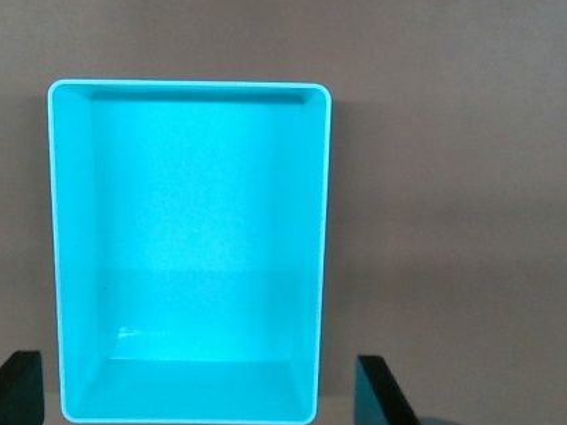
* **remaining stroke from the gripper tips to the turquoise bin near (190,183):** 0.402 m.
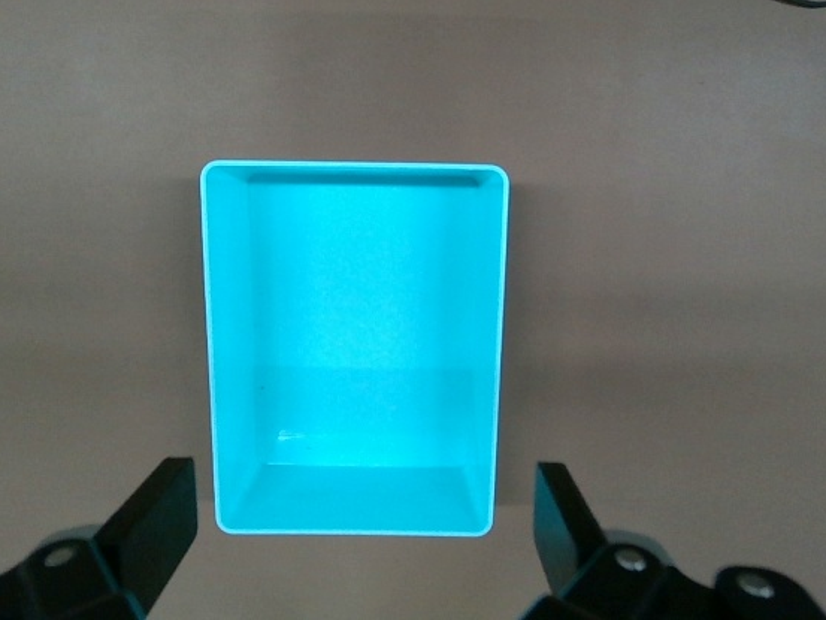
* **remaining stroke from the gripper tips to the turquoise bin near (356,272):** 0.401 m.
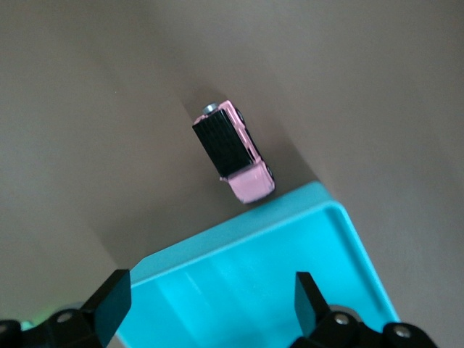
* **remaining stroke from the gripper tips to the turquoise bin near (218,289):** 0.245 m.
